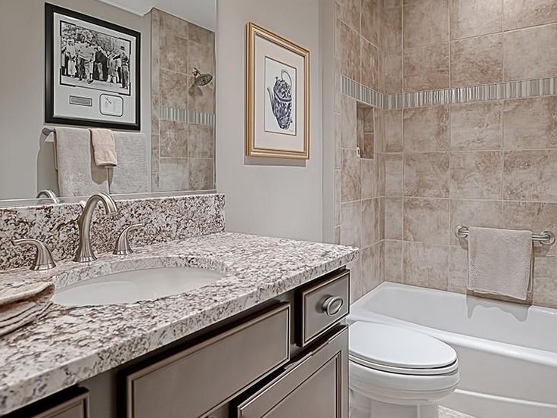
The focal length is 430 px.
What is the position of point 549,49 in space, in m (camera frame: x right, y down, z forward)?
(1.56, -0.92, 2.44)

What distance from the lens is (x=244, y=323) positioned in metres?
0.87

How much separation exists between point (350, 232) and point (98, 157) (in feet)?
5.45

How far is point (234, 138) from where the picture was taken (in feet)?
5.69

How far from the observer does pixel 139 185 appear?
1.35m

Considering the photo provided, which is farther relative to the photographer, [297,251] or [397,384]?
[397,384]

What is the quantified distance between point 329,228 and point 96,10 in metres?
1.57

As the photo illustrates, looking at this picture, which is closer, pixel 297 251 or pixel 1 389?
pixel 1 389

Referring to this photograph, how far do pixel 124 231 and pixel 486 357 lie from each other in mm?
1814

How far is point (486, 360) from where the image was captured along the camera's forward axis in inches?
83.6

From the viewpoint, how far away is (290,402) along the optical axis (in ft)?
3.43

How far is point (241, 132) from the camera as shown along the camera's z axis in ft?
5.80

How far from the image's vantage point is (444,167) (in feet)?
9.33

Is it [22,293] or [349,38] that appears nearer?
[22,293]

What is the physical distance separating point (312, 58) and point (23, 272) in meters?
1.73

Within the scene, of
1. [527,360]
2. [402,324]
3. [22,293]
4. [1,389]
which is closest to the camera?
[1,389]

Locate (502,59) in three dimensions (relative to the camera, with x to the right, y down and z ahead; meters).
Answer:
(1.37, -0.91, 2.59)

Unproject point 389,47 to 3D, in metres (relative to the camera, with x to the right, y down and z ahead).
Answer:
(0.78, -1.14, 3.00)

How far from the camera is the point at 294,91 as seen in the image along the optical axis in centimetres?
207

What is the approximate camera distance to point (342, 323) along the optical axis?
1313 mm

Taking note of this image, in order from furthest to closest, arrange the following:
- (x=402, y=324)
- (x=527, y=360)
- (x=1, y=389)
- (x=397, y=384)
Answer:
1. (x=402, y=324)
2. (x=527, y=360)
3. (x=397, y=384)
4. (x=1, y=389)

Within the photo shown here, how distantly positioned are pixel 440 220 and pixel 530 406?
1.19m

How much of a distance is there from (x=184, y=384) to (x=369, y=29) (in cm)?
261
